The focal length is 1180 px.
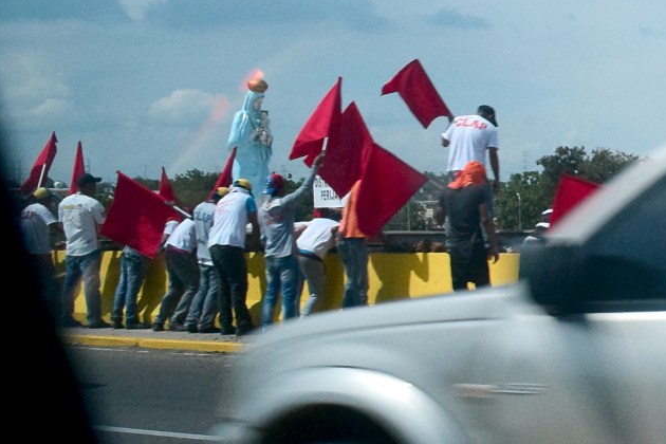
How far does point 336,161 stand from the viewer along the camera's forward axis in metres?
13.8

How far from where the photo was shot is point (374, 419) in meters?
3.97

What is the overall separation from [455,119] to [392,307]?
29.8 ft

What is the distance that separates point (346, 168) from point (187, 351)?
2760mm

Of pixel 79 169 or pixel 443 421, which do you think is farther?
pixel 79 169

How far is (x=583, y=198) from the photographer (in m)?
12.0

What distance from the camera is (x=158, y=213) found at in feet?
49.6

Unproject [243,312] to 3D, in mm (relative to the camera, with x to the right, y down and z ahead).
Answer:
(-999, 1010, 13197)

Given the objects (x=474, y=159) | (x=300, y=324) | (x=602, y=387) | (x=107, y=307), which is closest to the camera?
(x=602, y=387)

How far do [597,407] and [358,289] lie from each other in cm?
906

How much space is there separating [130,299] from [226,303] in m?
1.95

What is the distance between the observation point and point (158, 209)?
1517cm

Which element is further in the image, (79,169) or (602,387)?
(79,169)

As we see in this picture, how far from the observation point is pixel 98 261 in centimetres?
1517

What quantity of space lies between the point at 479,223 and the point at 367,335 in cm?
734

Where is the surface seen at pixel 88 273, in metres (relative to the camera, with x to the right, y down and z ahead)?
(-3.11, 0.65, 15.00)

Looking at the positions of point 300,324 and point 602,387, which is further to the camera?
point 300,324

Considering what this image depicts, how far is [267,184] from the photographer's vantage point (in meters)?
12.9

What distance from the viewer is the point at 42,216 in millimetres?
14722

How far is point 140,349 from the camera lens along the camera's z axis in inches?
536

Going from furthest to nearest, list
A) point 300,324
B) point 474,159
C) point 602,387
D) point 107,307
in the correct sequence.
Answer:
point 107,307 > point 474,159 > point 300,324 > point 602,387

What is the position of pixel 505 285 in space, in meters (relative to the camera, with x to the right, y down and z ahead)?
(0.60, 0.22, 4.11)

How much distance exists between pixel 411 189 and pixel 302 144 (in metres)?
1.44
